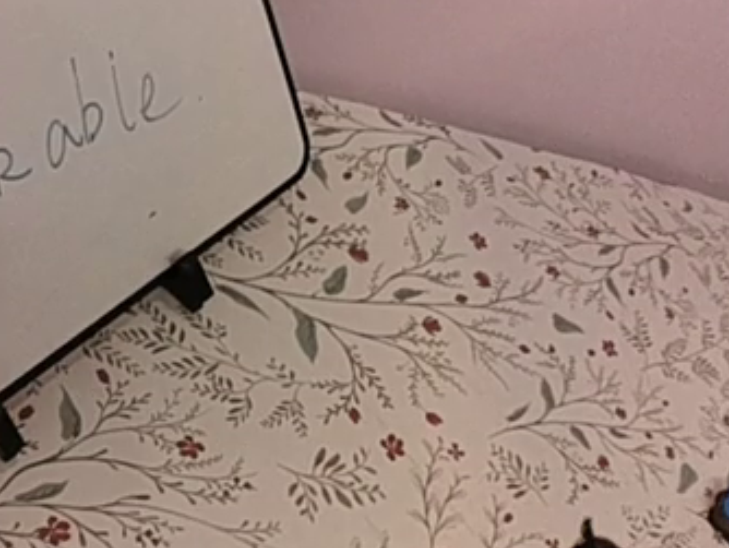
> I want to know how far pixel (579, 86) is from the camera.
0.69 m
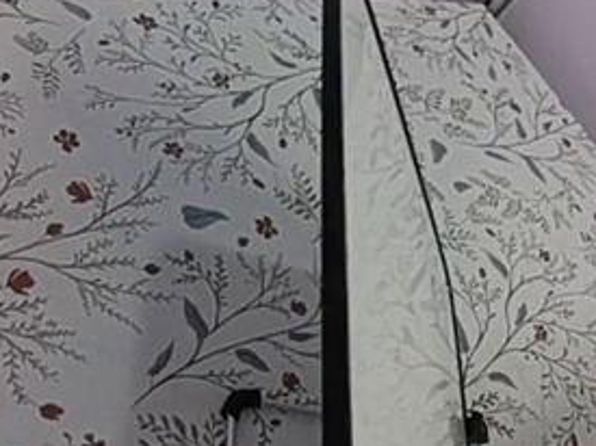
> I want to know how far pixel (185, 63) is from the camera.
0.54 m
